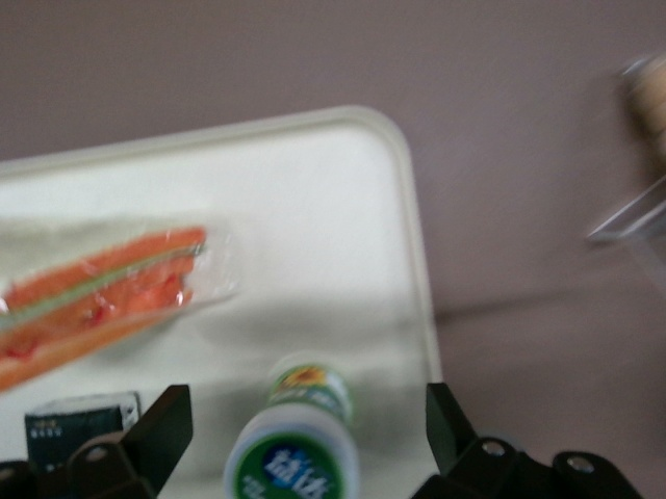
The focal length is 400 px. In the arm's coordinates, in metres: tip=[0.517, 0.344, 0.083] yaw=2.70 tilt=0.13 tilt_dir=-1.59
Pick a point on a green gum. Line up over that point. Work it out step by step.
Green gum: pixel (297, 442)
Spot straight below the gripper: (330, 337)
Offset right in the image ≈ -0.006 m
Offset up in the image ≈ -0.020 m
Image right, in the arm's axes = (cos(yaw), sin(yaw)) = (cos(2.70), sin(2.70)) = (-0.904, 0.427)
Image up, in the arm's axes = (-sin(yaw), cos(yaw)) = (-0.427, -0.904)
Move = offset right × image right + offset up × image up = -0.006 × (-0.904, 0.427) + (-0.020) × (-0.427, -0.904) = (0.014, 0.016) m
Goal = tip + move = (0.517, 0.344) + (0.014, 0.016) = (0.531, 0.360) m
Length of the move = √(0.014² + 0.016²) = 0.021 m
Lined up to begin with (within 0.02 m)? 0.021 ≥ 0.02, so no
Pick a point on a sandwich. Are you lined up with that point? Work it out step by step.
Sandwich: pixel (99, 291)
Spot straight below the gripper: (330, 337)
Offset right in the image ≈ -0.098 m
Offset up in the image ≈ 0.037 m
Image right, in the arm's axes = (cos(yaw), sin(yaw)) = (cos(2.70), sin(2.70)) = (-0.904, 0.427)
Image up, in the arm's axes = (-sin(yaw), cos(yaw)) = (-0.427, -0.904)
Move = offset right × image right + offset up × image up = -0.098 × (-0.904, 0.427) + 0.037 × (-0.427, -0.904) = (0.073, -0.075) m
Goal = tip + move = (0.517, 0.344) + (0.073, -0.075) = (0.590, 0.269) m
Length of the move = √(0.073² + (-0.075)²) = 0.105 m
Lined up (within 0.02 m)? 0.105 ≥ 0.02, so no
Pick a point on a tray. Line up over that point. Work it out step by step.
Tray: pixel (343, 218)
Spot straight below the gripper: (330, 337)
Offset right in the image ≈ 0.010 m
Offset up in the image ≈ 0.071 m
Image right, in the arm's axes = (cos(yaw), sin(yaw)) = (cos(2.70), sin(2.70)) = (-0.904, 0.427)
Image up, in the arm's axes = (-sin(yaw), cos(yaw)) = (-0.427, -0.904)
Move = offset right × image right + offset up × image up = 0.010 × (-0.904, 0.427) + 0.071 × (-0.427, -0.904) = (-0.039, -0.060) m
Goal = tip + move = (0.517, 0.344) + (-0.039, -0.060) = (0.478, 0.284) m
Length of the move = √((-0.039)² + (-0.060)²) = 0.072 m
Lined up to begin with (within 0.02 m)? 0.072 ≥ 0.02, so no
